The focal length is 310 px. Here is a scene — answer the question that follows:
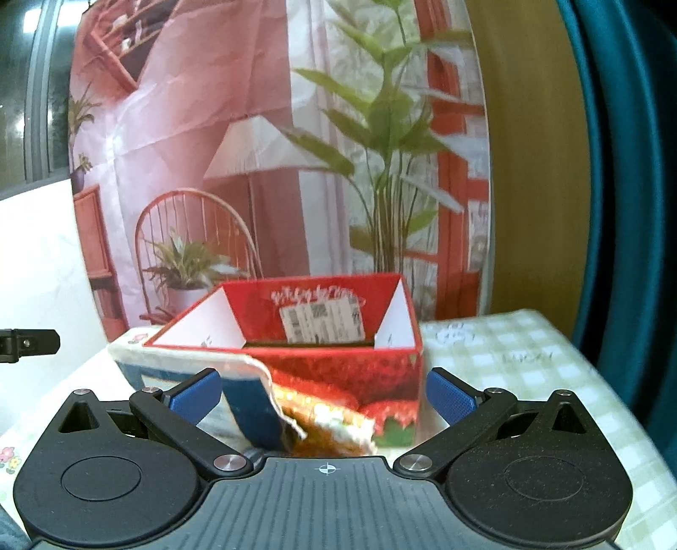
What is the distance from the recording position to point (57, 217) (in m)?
0.868

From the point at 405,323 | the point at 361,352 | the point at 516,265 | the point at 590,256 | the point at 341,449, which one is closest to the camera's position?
the point at 341,449

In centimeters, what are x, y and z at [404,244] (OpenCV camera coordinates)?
(17.0, -11.6, 66.1)

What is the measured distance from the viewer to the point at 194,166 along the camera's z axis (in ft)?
2.171

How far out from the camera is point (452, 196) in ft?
1.923

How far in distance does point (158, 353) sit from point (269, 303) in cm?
29.1

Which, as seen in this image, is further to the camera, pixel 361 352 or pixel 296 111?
pixel 296 111

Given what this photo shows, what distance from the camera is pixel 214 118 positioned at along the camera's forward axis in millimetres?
610

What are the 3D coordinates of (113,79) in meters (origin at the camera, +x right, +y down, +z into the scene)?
(-0.624, -0.650, 0.621)

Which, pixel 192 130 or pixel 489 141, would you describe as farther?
pixel 192 130

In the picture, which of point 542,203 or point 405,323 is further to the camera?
point 542,203

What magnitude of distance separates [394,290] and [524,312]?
339 mm

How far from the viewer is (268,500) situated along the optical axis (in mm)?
48

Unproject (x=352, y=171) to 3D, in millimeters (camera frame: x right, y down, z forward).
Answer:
(57, -257, 613)

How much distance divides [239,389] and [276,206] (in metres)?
0.501

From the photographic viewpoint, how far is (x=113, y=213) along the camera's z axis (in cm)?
77.8

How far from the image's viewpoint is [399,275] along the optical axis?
494 millimetres

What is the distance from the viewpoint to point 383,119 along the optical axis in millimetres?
555

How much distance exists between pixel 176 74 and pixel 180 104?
9.3cm

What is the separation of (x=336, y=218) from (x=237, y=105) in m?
0.338

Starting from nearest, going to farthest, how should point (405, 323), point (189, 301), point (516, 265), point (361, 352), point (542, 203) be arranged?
point (361, 352)
point (405, 323)
point (542, 203)
point (516, 265)
point (189, 301)

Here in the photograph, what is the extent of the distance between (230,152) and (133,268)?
473mm

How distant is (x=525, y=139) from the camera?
496 millimetres
